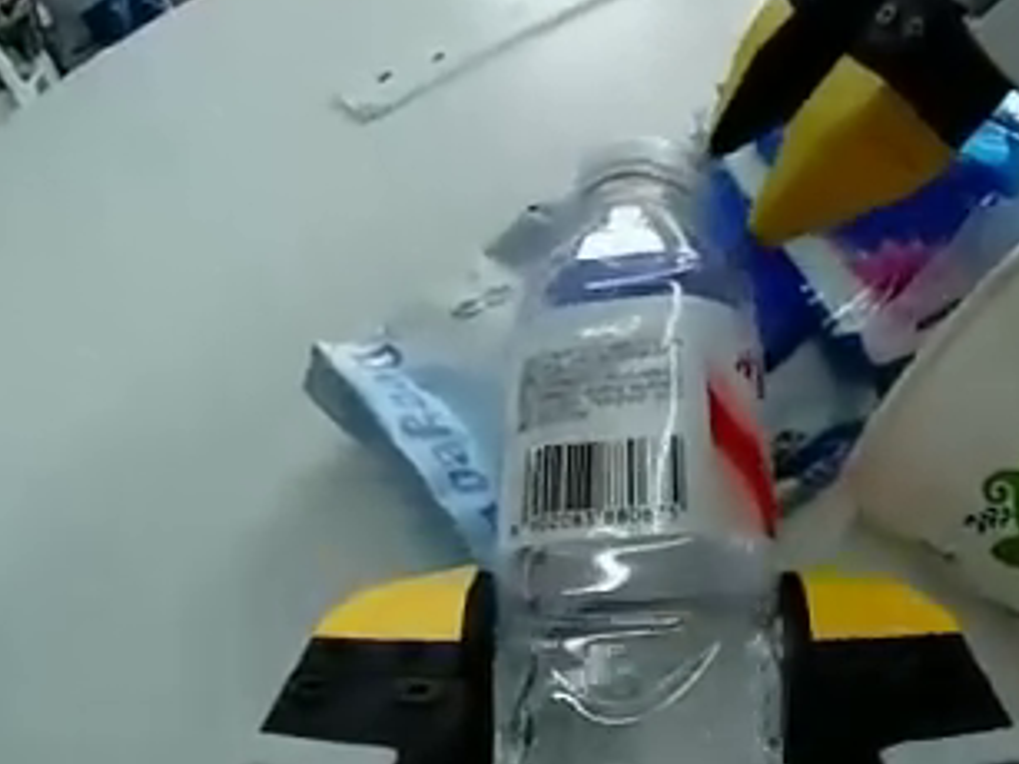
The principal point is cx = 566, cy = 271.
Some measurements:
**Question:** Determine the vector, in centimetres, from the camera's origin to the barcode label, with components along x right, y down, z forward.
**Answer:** (-0.5, 3.0, 10.2)

